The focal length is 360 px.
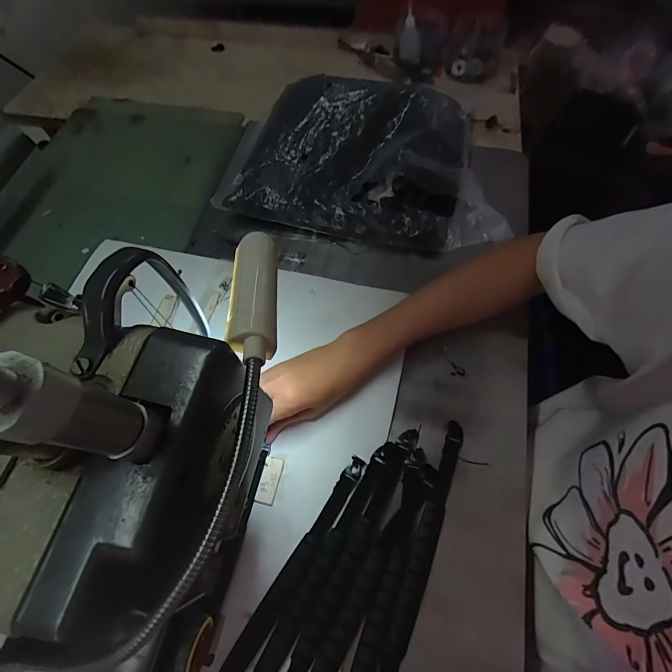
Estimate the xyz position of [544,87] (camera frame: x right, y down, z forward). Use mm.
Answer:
(482, -574, 838)

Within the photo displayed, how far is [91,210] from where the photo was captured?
0.477 m

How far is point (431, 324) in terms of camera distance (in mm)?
359

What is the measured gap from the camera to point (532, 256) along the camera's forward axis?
0.357 metres

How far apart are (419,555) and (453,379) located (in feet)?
0.536

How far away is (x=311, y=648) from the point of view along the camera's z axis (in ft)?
0.920

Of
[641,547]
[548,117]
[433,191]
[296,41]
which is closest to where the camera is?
[641,547]

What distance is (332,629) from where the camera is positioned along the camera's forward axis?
11.16 inches

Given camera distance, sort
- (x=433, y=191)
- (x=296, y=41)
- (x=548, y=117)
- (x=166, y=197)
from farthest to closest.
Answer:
1. (x=548, y=117)
2. (x=296, y=41)
3. (x=166, y=197)
4. (x=433, y=191)

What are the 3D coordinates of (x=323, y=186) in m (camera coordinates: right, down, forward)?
(-0.015, -0.179, 0.434)

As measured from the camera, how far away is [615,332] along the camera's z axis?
293 millimetres

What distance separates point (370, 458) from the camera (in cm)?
33.8

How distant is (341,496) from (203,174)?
1.424ft

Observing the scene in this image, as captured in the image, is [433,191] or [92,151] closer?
[433,191]

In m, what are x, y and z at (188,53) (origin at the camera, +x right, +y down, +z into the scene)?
(-0.260, -0.499, 0.640)

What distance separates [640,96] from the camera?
791mm

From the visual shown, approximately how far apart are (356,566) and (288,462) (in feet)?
0.339

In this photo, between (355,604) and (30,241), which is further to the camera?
(30,241)

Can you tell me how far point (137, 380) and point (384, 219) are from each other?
35.1cm

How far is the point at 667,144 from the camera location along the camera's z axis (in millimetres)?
774

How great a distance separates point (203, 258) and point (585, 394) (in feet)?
1.638

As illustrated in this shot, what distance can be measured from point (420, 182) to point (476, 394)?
9.47 inches

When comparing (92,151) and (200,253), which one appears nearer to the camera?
(200,253)
